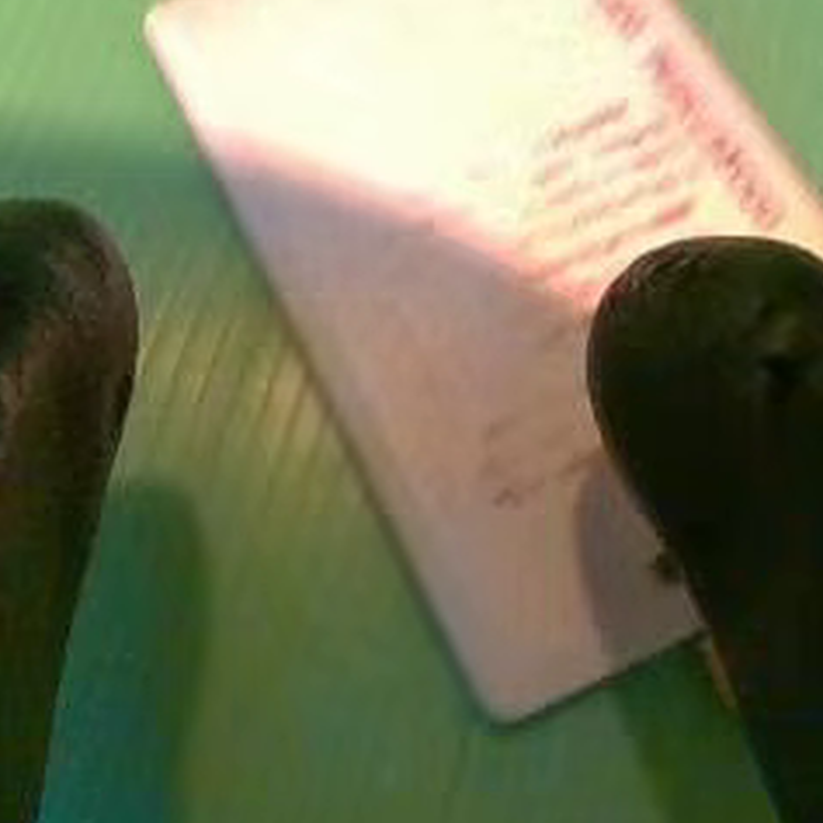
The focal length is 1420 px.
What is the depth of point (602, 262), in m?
0.12
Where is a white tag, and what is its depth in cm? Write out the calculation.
Position in the image: (456, 105)
Edge pixels: (316, 373), (775, 143)
Size in pixels = sqrt((775 - 316)^2 + (373 - 143)^2) = 513 px
Actual size: about 4.5 cm
Depth = focal length * actual size / size in pixels = 1420 * 4.5 / 513 = 12.5 cm
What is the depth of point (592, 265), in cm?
12.0
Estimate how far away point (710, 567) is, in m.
0.10
